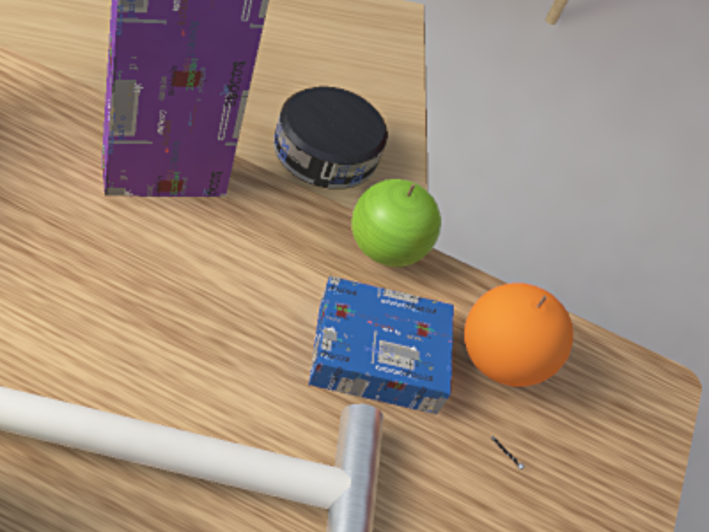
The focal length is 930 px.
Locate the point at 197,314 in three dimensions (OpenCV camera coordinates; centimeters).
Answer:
(-10.6, 3.3, 61.5)

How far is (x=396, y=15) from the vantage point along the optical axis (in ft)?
2.918

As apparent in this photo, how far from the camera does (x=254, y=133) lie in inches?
29.20

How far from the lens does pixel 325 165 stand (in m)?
0.700

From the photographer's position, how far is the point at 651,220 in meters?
1.996

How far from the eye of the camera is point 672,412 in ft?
2.200

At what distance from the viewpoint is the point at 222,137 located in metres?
0.640

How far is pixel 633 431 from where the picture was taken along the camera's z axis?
651 mm

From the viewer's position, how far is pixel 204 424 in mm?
564

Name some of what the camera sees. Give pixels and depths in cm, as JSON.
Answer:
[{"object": "box", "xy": [383, 346], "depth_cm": 60.4}, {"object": "can", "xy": [330, 137], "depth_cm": 70.8}]
